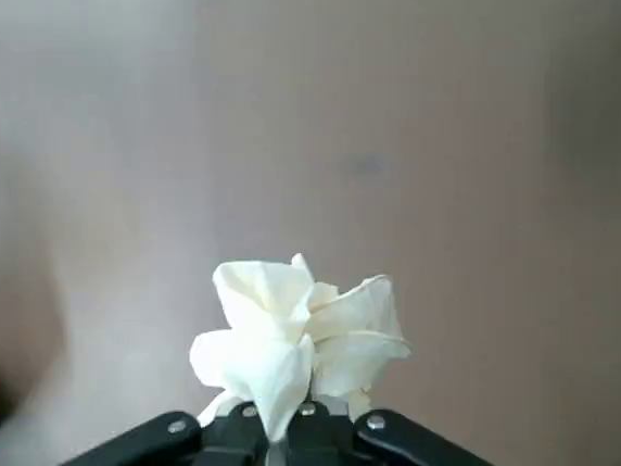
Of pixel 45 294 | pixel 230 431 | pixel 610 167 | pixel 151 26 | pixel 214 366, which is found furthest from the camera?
pixel 45 294

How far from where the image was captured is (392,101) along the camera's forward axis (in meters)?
0.437

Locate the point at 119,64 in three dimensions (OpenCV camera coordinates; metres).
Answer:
(-0.215, -0.190, 0.470)

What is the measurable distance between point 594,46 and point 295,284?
1.406 feet

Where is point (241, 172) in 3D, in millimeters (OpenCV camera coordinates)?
(-77, -68, 472)

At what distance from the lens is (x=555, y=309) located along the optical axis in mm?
450

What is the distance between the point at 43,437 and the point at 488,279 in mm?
607

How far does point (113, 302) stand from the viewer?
52.2 cm

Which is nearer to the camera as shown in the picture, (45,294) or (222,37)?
(222,37)

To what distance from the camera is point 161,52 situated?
462 mm

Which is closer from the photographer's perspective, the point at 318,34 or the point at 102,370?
the point at 318,34

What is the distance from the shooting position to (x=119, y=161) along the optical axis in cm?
49.0

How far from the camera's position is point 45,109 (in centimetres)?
49.2

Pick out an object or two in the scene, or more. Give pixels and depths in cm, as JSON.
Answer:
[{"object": "cream-white gloves", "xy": [296, 332], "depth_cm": 13.9}]

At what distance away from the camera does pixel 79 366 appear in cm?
54.5

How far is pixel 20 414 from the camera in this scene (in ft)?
1.872

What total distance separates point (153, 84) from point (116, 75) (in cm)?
4.5

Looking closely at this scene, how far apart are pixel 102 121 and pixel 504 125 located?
1.458 ft
